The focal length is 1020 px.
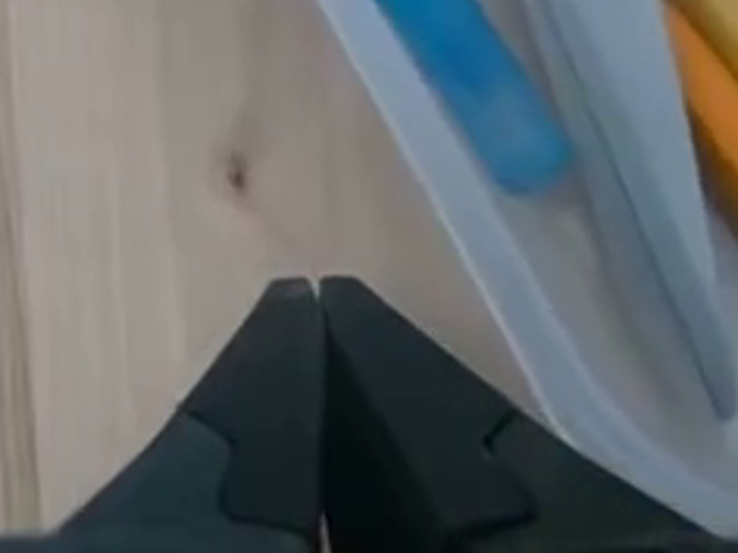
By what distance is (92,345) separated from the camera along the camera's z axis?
0.119 meters

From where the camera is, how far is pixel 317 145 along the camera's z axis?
11.7 centimetres

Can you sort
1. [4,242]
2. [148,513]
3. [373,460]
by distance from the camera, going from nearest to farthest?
1. [148,513]
2. [373,460]
3. [4,242]

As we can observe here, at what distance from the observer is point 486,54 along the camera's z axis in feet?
0.359

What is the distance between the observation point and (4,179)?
12.8 centimetres

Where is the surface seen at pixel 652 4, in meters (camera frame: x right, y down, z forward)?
(0.028, -0.027, 0.103)

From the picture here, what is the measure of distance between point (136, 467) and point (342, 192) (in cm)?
5.4

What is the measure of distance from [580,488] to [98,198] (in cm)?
7.7

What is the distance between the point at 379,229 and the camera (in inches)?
4.43

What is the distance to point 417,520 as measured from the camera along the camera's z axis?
71mm

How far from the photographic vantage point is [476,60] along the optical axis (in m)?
0.109

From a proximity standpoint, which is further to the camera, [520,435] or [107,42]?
[107,42]

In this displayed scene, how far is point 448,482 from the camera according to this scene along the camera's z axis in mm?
67

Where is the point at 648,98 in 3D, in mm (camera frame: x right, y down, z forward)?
(27, -17, 101)

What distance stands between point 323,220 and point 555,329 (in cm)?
2.8

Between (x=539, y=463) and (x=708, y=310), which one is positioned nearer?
(x=539, y=463)

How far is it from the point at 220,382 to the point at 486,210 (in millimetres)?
42

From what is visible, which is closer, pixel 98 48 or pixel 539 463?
pixel 539 463

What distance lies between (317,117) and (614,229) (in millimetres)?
36

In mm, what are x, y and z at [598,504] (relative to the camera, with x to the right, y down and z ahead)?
(14, 14, 65)

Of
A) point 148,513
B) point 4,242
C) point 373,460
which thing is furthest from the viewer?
point 4,242

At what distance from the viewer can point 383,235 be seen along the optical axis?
0.368ft
